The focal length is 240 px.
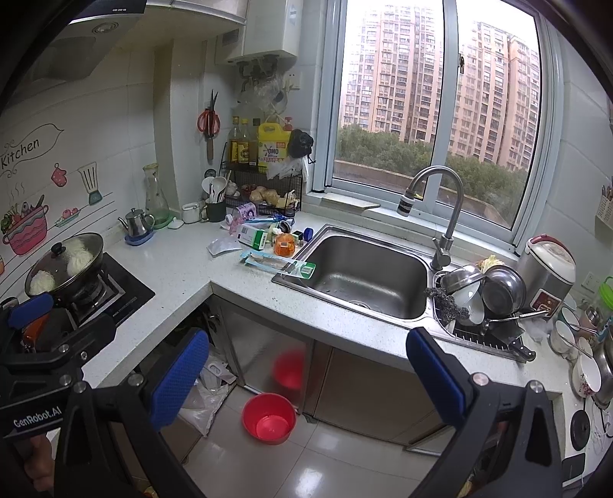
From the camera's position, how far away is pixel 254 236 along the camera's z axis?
0.718m

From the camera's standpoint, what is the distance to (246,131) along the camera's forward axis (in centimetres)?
83.1

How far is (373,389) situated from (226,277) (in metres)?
0.510

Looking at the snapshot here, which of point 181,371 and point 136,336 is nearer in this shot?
point 181,371

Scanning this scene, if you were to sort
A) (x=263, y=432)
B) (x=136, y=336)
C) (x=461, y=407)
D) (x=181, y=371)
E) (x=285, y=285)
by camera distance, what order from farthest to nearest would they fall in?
1. (x=263, y=432)
2. (x=285, y=285)
3. (x=136, y=336)
4. (x=181, y=371)
5. (x=461, y=407)

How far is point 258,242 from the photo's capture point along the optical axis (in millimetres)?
706

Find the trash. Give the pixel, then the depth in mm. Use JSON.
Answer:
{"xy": [256, 239], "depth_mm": 711}

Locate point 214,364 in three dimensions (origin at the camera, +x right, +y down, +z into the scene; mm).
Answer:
(-388, 427, 859)

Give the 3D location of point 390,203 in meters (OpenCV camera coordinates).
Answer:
(0.340, -0.242, 0.898)

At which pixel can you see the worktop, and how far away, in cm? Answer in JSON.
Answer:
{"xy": [184, 264], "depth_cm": 64.3}

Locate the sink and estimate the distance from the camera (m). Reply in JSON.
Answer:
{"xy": [364, 276], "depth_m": 0.876}

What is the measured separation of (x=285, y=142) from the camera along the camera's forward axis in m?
0.776

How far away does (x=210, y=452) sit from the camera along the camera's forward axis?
71.9cm

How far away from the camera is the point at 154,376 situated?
66 millimetres

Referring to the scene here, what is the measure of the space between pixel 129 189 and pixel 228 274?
590 mm

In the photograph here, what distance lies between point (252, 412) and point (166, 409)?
38.15 inches

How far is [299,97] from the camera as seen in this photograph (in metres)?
0.722

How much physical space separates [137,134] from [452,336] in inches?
48.26

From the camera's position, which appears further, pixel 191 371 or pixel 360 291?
pixel 360 291

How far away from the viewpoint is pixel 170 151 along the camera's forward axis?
0.708 metres
